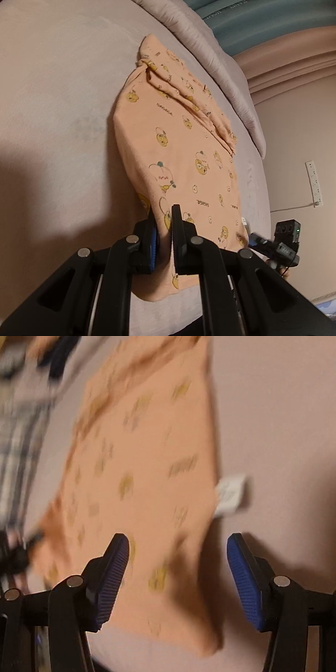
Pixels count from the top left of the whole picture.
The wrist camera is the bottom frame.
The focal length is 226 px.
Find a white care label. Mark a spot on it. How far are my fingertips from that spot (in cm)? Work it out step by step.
Where the fingertips would meet: at (181, 542), depth ≈ 12.9 cm
White care label: at (230, 495), depth ≈ 13.0 cm
Ahead = object depth - fingertip depth = 13.0 - 12.9 = 0.1 cm
Right of the fingertips ≈ 2.8 cm
Down from the fingertips ≈ -2.8 cm
Straight-line distance = √(ahead² + right² + down²) = √(0.1² + 2.8² + (-2.8)²) = 4.0 cm
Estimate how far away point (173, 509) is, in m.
0.164
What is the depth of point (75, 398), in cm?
57.5
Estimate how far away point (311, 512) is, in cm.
9.7
